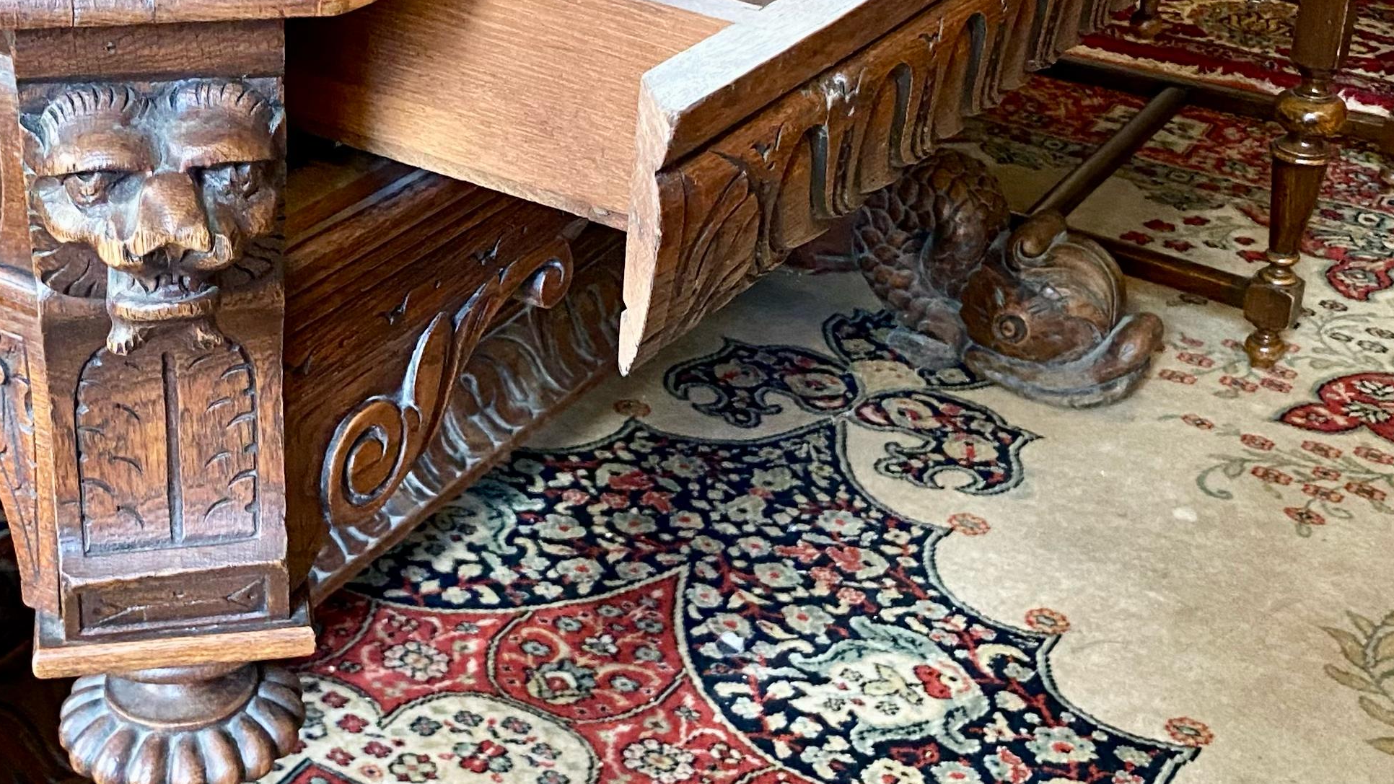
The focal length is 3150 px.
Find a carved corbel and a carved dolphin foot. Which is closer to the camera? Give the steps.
Carved corbel: pixel (158, 190), depth ≈ 144.4 cm
Carved dolphin foot: pixel (1002, 288), depth ≈ 271.3 cm
Comparison: 144.4 < 271.3
Closer: carved corbel
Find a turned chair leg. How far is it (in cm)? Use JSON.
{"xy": [1301, 152], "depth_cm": 276.4}
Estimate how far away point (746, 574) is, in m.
2.44
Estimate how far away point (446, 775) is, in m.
2.20
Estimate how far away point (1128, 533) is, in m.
2.53
